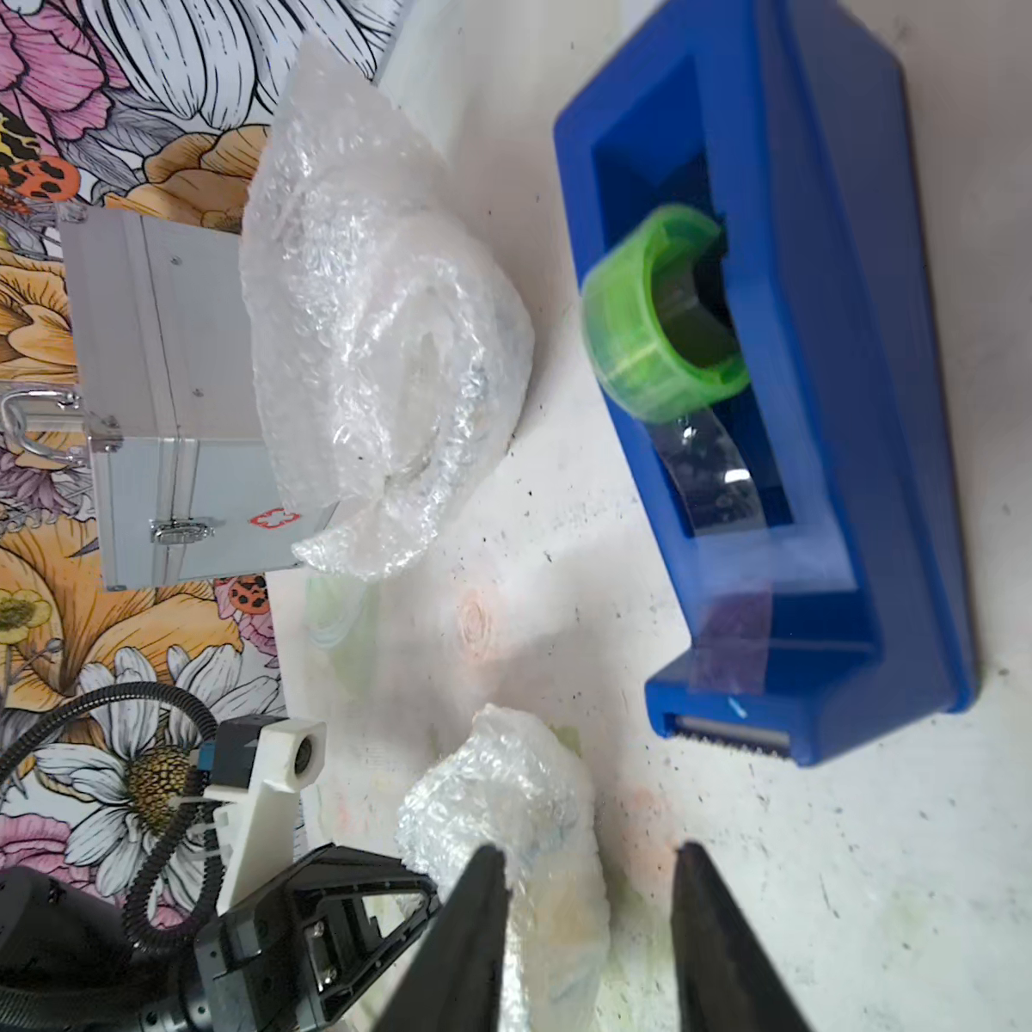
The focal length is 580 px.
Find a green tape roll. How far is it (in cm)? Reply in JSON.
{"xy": [660, 312], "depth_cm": 11.5}
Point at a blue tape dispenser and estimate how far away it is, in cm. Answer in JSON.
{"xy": [830, 445], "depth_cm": 11.1}
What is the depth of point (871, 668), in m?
0.117
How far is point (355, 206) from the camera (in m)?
0.222
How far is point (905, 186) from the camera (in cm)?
13.6
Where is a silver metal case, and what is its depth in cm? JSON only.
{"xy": [162, 401], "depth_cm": 35.3}
